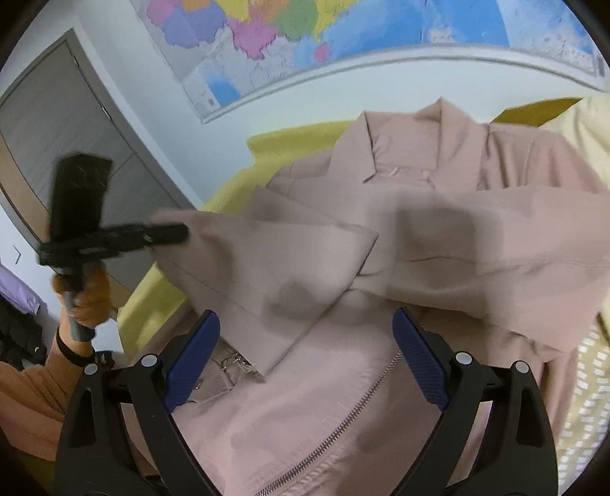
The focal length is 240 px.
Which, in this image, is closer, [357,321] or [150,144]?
[357,321]

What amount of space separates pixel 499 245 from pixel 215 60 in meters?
0.63

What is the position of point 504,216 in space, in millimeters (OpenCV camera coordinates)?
(159, -26, 135)

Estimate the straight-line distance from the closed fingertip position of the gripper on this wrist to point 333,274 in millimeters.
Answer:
82

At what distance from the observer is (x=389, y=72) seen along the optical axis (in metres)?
0.26

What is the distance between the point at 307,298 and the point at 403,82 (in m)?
0.32

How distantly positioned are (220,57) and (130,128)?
2.893ft

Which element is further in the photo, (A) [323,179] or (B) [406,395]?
(A) [323,179]

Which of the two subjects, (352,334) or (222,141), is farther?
(222,141)

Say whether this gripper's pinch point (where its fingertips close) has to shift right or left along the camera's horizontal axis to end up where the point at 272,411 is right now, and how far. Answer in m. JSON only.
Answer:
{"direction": "left", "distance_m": 0.026}

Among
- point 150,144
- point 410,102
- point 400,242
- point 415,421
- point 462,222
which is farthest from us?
point 150,144

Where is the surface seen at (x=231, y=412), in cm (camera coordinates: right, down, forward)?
(-6.3, 14.5, 16.7)

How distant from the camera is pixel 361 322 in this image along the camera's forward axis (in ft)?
0.61

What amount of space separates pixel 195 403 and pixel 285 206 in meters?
0.24

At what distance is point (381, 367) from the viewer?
0.15 meters

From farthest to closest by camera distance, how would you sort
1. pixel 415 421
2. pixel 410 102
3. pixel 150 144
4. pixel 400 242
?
pixel 150 144 > pixel 410 102 > pixel 400 242 > pixel 415 421

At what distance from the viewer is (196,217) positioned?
0.20 metres

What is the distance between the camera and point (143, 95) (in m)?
0.69

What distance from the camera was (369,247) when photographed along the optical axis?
21.5 cm

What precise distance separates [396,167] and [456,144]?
0.09m

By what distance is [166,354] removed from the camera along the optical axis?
0.07 meters

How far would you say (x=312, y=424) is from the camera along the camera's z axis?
142 mm

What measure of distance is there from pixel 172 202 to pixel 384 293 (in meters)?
1.34

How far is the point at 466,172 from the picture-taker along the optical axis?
0.630 feet

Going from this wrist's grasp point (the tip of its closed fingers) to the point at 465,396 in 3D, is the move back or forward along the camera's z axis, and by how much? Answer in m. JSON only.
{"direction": "back", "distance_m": 0.081}

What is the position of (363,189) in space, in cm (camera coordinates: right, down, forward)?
(7.1, -6.9, 26.2)

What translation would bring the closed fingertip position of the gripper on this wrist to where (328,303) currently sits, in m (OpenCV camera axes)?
(0.021, 0.011, 0.073)
